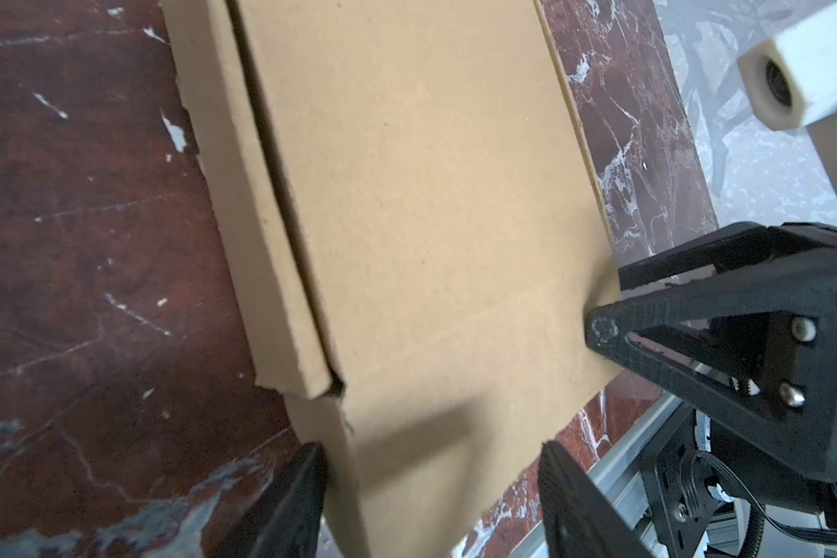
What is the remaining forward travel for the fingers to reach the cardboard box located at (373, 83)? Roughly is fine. ~6 cm
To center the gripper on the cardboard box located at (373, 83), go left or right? Left
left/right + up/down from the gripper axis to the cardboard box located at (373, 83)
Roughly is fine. Left 2 cm and up 8 cm
